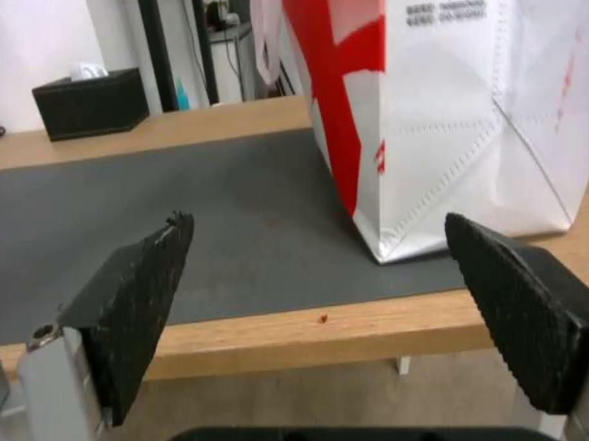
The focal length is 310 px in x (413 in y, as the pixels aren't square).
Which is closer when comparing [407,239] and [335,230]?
[407,239]

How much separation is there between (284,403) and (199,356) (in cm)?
91.2

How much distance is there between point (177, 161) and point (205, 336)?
1.149ft

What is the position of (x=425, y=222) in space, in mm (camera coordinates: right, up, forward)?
(120, -1, 283)

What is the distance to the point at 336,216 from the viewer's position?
1.212ft

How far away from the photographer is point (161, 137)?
67.8cm

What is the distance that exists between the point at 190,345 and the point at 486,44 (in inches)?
11.68

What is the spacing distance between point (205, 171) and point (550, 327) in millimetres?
486

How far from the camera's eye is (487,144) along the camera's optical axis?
26.0 centimetres

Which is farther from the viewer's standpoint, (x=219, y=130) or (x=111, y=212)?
(x=219, y=130)

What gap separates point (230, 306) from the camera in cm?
28.3

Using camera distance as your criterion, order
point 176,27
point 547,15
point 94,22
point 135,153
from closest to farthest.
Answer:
point 547,15 < point 135,153 < point 94,22 < point 176,27

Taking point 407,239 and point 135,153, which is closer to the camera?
point 407,239

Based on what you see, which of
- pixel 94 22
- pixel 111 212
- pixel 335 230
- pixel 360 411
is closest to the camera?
pixel 335 230

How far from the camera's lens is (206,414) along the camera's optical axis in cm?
107.5

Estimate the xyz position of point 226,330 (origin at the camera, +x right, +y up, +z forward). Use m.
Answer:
(-0.058, -0.070, 0.265)

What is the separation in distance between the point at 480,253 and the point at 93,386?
0.379 feet

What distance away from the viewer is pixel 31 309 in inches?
12.04

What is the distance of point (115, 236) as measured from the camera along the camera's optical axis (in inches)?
15.22

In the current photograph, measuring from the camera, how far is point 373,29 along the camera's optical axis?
240 millimetres

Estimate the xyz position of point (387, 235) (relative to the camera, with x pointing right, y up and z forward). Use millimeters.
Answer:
(87, -11, 287)

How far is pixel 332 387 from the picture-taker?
1.102 meters

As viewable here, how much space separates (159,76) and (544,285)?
1053 millimetres
